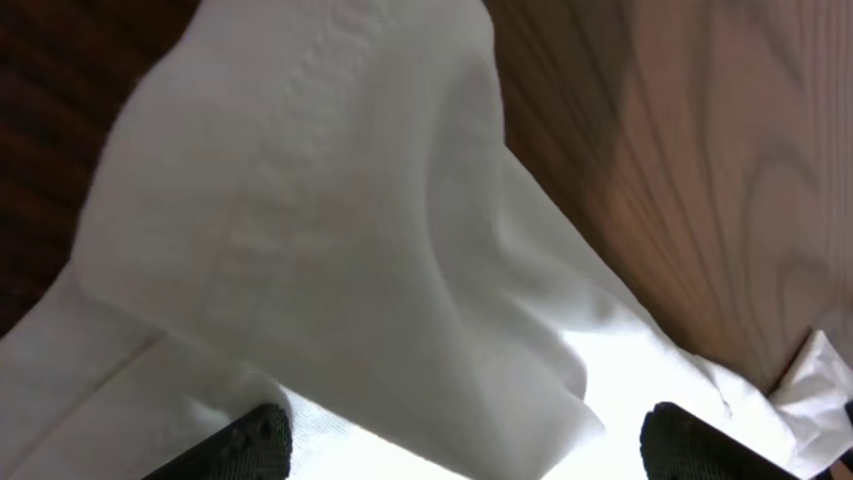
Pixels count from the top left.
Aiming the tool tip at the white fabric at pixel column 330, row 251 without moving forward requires 2 cm left and 4 cm up.
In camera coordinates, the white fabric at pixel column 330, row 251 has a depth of 9 cm.
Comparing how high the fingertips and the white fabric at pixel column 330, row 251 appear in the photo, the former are lower.
